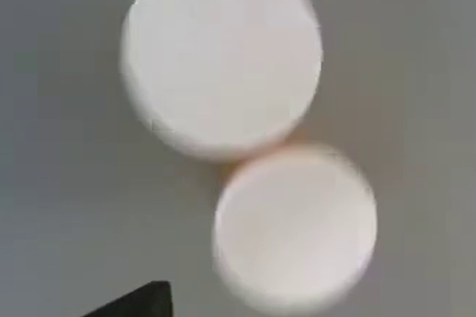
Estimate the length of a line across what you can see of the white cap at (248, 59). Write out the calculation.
True size: about 5.2 cm
Opposite edges: (122, 59), (321, 59)
Apparent size = 321 - 122 = 199 px
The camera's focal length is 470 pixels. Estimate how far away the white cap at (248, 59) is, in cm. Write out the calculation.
Depth = focal length * true size / apparent size = 470 * 5.2 / 199 = 12.3 cm
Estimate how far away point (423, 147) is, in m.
0.225
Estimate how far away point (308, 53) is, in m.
0.125
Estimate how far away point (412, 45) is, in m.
0.206
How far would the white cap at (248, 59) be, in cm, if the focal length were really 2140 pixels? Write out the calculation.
Depth = focal length * true size / apparent size = 2140 * 5.2 / 199 = 55.9 cm
